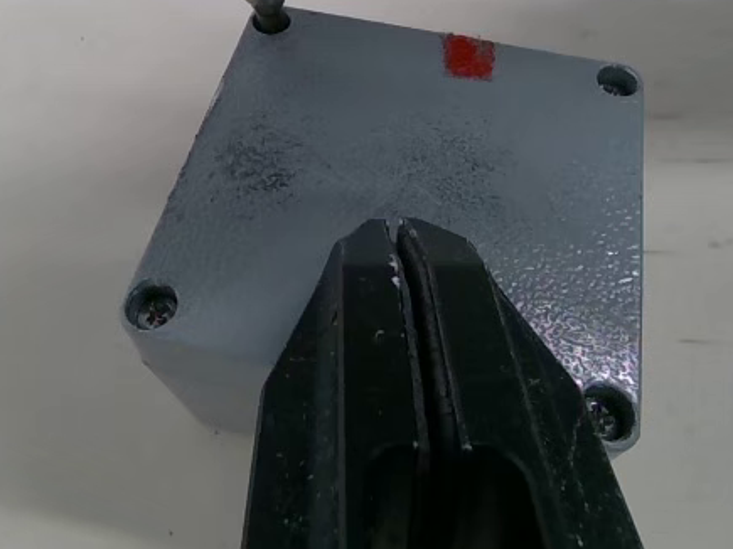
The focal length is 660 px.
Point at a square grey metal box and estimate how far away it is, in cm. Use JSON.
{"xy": [342, 122], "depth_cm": 11.2}
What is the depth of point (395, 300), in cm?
7.6
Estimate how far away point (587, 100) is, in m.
0.115
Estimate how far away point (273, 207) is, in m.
0.103
